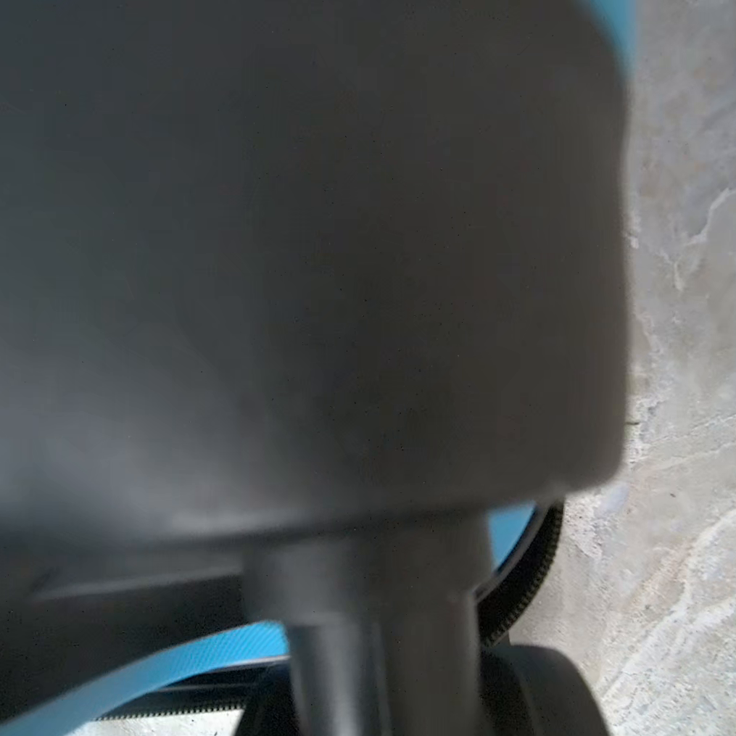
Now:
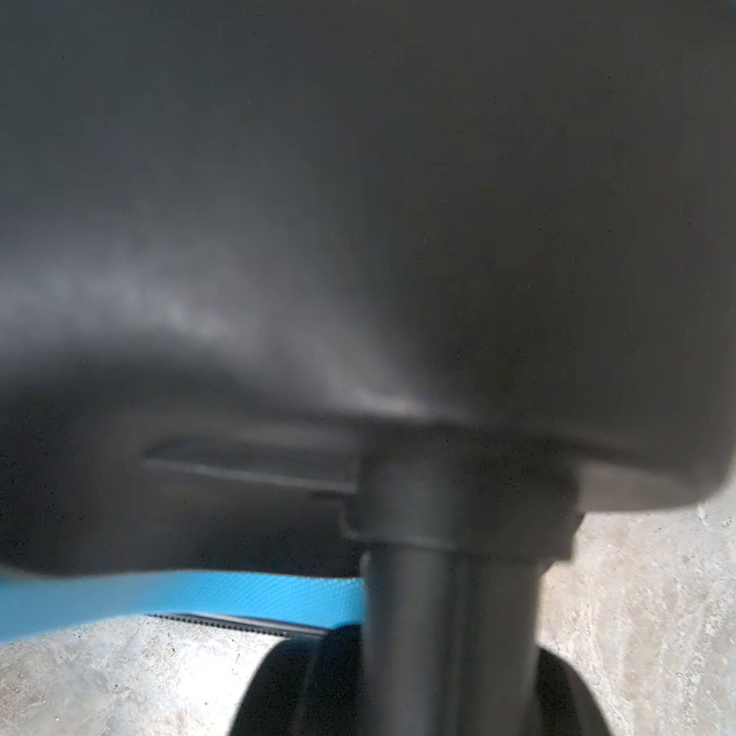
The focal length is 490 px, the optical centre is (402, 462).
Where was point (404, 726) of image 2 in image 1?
moved
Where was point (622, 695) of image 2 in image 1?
out of view
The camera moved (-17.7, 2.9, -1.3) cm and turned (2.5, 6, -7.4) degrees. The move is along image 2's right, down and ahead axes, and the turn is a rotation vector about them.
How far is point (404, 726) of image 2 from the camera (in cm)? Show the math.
Match in image 1: it moved, so can't triangulate
Depth ~ 4.9 cm
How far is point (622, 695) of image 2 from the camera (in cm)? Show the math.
Match in image 1: out of view, so can't triangulate
Depth ~ 25.9 cm
